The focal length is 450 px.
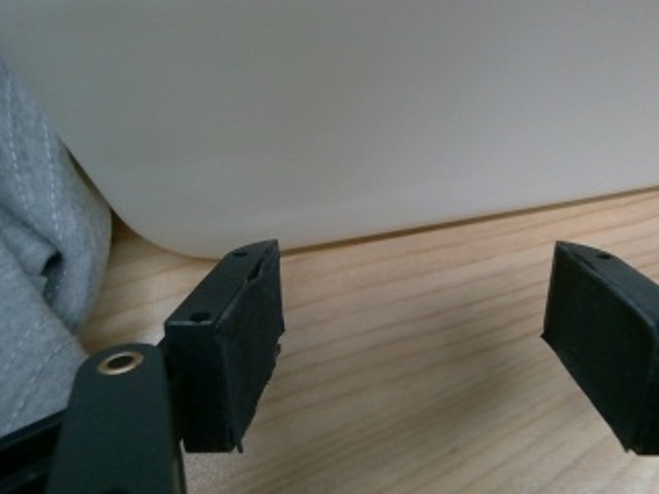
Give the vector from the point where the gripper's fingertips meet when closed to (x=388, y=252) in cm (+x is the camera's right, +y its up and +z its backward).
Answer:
(-0.3, 0.6, -1.6)

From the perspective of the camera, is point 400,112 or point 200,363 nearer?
point 200,363

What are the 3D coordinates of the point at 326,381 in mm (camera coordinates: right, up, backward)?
(0, -32, -108)

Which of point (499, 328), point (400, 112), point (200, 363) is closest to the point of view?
point (200, 363)

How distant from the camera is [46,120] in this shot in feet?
0.322

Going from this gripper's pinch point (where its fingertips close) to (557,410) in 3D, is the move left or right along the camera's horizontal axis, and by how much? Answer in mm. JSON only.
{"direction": "right", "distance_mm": 36}

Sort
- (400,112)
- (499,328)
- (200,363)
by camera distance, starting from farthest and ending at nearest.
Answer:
(499,328) → (400,112) → (200,363)

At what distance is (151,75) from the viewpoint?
79 millimetres

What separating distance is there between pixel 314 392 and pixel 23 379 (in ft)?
0.186

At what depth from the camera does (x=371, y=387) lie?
10.7cm

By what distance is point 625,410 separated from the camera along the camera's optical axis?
2.69 inches

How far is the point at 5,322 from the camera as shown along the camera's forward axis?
0.297 ft

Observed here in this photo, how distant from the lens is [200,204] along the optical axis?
0.105 meters

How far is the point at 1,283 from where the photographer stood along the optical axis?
93mm

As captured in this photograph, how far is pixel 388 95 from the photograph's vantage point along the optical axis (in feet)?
0.287

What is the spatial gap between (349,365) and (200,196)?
5.3cm

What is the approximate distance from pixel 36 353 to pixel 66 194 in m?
0.033

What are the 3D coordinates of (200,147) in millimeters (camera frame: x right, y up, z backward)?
(-26, 20, -92)

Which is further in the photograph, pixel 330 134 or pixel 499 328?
pixel 499 328

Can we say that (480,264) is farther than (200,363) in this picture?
Yes

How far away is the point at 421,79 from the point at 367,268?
2.20 inches

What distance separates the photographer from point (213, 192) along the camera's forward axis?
103mm

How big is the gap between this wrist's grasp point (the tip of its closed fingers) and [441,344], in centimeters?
2.0

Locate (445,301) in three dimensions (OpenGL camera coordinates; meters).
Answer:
(0.032, -0.015, -0.120)

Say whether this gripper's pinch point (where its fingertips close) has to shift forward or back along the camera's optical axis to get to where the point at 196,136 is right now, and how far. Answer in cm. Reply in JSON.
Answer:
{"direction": "back", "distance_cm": 2.2}

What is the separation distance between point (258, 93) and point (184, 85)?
0.042 ft

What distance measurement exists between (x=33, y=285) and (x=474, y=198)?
4.17 inches
